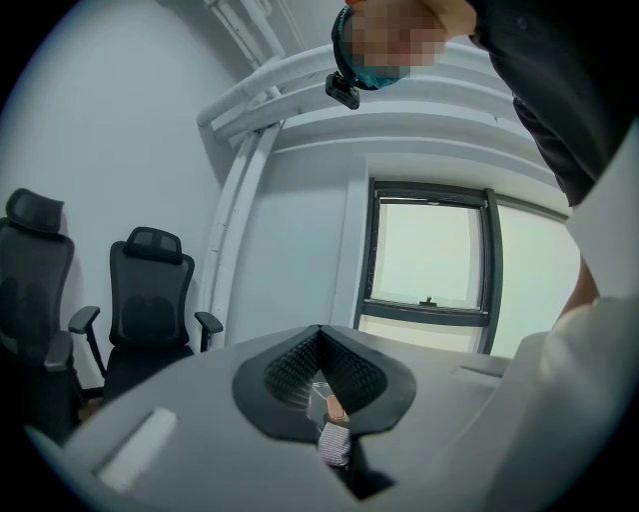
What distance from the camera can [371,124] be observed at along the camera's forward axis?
78.5 centimetres

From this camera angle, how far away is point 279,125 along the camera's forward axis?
2.877 ft

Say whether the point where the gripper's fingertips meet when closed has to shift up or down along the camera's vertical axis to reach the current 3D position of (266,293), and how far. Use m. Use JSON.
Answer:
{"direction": "down", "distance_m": 0.192}

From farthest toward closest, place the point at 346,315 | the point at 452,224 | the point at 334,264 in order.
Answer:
the point at 452,224, the point at 334,264, the point at 346,315

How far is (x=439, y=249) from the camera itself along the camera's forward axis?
87.5 centimetres

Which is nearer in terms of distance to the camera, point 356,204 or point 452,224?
point 356,204

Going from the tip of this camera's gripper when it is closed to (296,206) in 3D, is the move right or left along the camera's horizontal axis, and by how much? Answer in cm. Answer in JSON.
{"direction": "left", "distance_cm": 15.3}

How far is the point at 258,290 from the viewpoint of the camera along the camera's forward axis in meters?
0.899

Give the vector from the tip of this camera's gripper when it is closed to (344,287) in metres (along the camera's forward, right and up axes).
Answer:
(0.593, 0.115, -0.110)

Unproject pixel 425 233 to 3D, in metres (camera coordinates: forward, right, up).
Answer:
(0.920, 0.745, 0.139)

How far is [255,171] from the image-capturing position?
806 millimetres

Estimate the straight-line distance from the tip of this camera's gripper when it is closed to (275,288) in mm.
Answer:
810

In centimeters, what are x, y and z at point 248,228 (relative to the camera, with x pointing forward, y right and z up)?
(102.8, -51.7, 18.1)

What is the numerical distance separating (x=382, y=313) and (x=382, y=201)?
30.65 inches

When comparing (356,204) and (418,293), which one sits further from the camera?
(418,293)

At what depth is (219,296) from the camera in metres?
0.705

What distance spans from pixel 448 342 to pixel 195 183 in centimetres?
210.6

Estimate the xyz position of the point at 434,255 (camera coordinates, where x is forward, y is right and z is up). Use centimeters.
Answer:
(88.2, 79.0, -1.5)

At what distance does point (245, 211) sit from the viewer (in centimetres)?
78.7

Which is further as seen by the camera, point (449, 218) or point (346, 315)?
point (449, 218)

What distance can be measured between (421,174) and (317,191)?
0.743 metres

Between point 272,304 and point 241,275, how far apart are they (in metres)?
0.328

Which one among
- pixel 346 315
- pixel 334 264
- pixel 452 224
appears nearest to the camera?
pixel 346 315

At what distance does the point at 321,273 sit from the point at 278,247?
32.7 cm

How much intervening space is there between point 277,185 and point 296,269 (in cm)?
63.0

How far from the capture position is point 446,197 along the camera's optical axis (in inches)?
33.24

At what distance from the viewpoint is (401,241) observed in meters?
0.977
